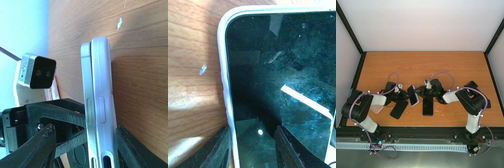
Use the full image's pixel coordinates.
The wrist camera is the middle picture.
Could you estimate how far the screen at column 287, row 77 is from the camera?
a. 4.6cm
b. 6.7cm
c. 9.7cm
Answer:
c
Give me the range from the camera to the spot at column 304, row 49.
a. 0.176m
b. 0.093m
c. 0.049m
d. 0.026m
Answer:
b
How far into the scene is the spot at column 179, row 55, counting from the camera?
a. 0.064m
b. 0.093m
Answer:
a
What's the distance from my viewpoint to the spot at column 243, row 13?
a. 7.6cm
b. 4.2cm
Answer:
a
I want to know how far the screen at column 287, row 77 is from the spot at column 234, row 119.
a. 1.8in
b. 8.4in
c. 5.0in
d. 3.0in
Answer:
a
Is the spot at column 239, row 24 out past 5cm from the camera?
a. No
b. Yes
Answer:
b
